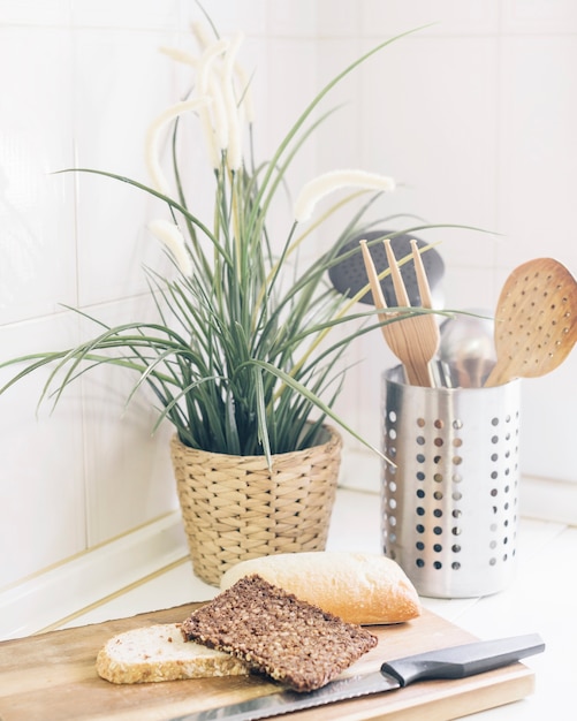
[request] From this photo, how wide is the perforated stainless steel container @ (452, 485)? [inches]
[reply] 4.3
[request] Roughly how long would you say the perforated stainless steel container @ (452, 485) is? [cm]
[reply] 16.8
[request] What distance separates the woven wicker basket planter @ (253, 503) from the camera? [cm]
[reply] 137.9
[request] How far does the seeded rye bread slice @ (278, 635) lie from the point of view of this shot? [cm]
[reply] 123.3
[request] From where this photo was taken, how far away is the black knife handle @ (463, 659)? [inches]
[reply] 48.5
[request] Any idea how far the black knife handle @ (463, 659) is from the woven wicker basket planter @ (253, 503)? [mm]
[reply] 234
